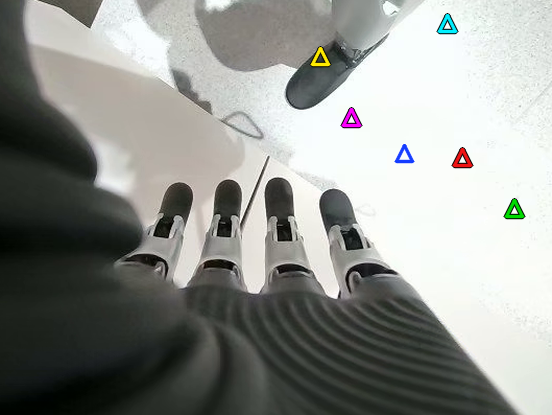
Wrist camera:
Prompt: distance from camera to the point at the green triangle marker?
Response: roughly 54.7 cm

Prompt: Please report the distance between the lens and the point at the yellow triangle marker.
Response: roughly 45.0 cm

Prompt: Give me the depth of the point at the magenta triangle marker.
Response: roughly 51.0 cm

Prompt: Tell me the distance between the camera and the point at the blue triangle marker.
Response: roughly 52.6 cm

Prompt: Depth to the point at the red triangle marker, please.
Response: roughly 52.4 cm

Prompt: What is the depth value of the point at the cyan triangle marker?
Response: roughly 46.0 cm

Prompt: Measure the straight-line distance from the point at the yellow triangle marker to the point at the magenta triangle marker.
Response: roughly 10.9 cm

